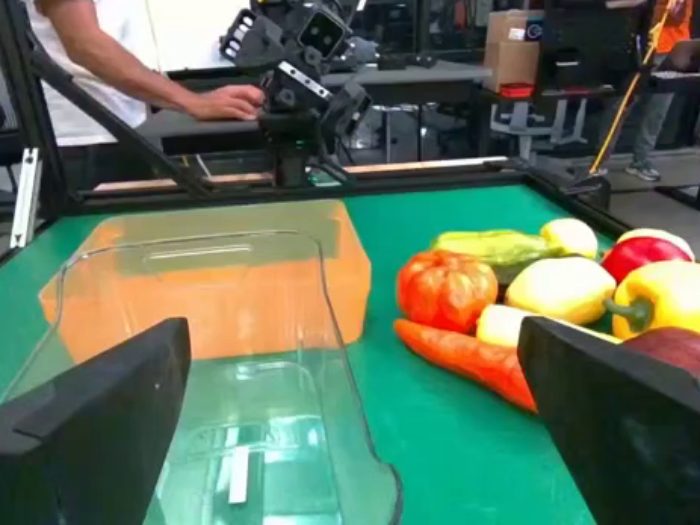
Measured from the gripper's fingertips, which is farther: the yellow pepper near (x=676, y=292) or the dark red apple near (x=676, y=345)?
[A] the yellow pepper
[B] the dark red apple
A
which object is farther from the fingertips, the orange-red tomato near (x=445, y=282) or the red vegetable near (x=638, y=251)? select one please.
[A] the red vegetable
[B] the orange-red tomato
A
